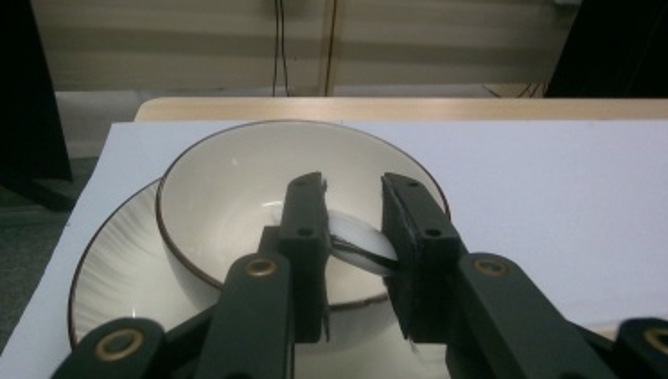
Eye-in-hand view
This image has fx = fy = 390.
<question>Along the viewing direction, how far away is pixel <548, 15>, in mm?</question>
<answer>Close to 1503 millimetres.</answer>
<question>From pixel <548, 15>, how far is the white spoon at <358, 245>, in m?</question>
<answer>~1.766 metres</answer>
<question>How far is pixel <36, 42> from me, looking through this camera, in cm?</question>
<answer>It's roughly 84.7 centimetres from the lens.</answer>
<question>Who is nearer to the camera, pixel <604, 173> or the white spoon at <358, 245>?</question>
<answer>Going with the white spoon at <358, 245>.</answer>
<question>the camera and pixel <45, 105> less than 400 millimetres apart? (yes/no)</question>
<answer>no</answer>
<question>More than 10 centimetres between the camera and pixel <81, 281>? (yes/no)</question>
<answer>yes</answer>
